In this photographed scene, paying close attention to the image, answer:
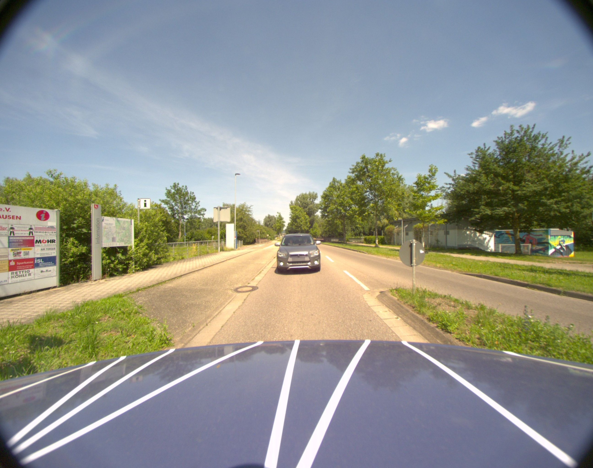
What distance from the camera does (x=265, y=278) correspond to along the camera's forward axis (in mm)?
8215

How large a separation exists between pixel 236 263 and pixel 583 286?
1361 cm

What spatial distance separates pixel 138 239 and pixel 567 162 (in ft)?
94.6

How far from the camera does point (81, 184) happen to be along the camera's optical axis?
754cm

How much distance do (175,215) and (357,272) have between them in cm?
4877

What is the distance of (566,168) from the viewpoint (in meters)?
14.2

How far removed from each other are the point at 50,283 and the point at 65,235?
5.26 ft

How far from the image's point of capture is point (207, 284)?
23.6 ft

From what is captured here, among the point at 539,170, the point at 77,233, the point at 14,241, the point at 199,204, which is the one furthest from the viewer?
the point at 199,204

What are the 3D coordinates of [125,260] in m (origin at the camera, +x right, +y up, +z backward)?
(-6.37, -0.90, -7.69)

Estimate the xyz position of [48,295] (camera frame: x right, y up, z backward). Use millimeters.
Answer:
(-6598, -1563, -5512)

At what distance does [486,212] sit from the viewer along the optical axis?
17.9m

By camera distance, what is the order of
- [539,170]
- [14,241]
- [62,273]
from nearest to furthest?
[14,241], [62,273], [539,170]

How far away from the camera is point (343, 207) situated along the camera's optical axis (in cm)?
3660

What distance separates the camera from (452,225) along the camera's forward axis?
2467cm

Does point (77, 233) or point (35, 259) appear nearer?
point (35, 259)

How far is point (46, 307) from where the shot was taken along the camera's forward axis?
183 inches

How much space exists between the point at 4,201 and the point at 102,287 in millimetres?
3173

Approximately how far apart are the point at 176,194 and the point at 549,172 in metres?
51.3

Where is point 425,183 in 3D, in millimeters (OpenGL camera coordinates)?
(10479, 4317, -17006)

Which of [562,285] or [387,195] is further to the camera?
[387,195]

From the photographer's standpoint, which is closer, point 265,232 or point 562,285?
point 562,285

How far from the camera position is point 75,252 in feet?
21.2
